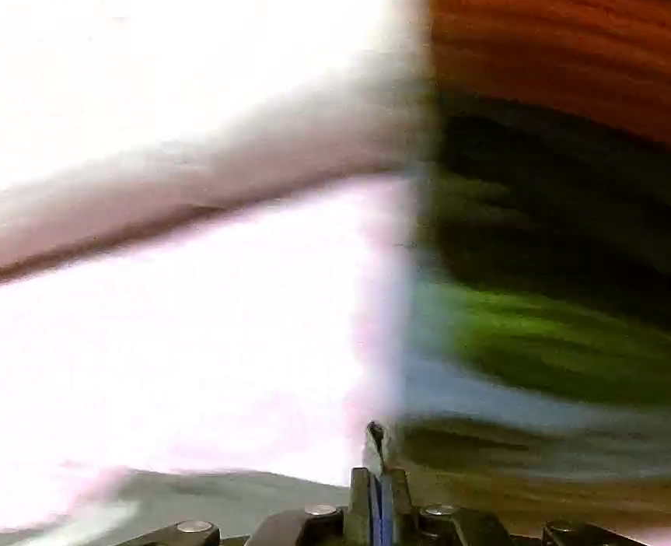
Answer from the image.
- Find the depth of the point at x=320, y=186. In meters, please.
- Roughly 0.484 m.
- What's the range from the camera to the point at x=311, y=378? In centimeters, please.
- Maybe 33.6 cm.
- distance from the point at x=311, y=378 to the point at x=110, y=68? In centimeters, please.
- My estimate is 48.8 cm.
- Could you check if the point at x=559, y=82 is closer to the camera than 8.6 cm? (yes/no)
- no
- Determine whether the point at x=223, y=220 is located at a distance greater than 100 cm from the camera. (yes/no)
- no
